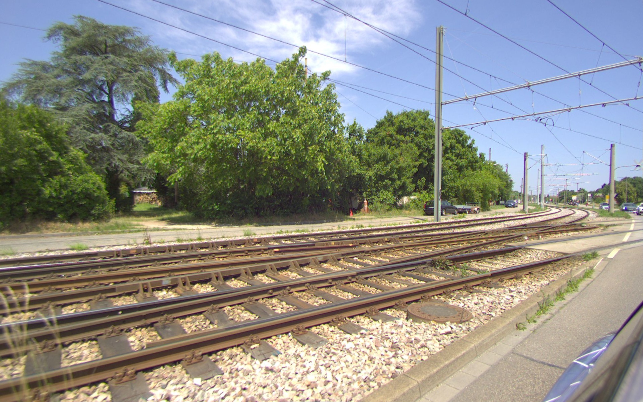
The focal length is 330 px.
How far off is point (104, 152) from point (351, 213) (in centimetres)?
2020

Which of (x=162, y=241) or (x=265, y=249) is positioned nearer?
(x=265, y=249)

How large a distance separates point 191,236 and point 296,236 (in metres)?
4.27

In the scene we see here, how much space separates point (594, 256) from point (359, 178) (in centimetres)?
2299

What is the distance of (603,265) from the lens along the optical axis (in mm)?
7429

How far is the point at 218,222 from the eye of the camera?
779 inches

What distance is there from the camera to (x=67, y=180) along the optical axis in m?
13.7

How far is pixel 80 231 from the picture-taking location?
44.6 ft

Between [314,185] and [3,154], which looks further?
[314,185]

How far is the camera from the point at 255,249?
8.97 meters

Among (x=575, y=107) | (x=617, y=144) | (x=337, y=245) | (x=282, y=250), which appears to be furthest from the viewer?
(x=617, y=144)

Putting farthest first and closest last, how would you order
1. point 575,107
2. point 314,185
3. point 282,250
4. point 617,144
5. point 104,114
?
1. point 617,144
2. point 104,114
3. point 314,185
4. point 575,107
5. point 282,250

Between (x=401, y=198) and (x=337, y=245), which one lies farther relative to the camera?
(x=401, y=198)

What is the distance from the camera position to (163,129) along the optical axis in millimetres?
20187

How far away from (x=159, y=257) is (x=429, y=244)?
317 inches

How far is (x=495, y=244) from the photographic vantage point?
11.4 metres

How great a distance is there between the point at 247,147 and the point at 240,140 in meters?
0.98

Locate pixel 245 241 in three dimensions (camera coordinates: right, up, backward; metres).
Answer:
(-2.27, -1.35, -10.50)

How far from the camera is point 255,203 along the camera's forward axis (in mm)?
19847

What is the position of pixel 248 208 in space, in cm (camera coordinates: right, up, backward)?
(-405, -65, -1976)

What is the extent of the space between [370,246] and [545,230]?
35.6ft

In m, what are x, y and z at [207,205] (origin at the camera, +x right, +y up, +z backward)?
(-6.71, -0.48, -20.34)

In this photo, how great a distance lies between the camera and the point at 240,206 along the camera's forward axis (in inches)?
782
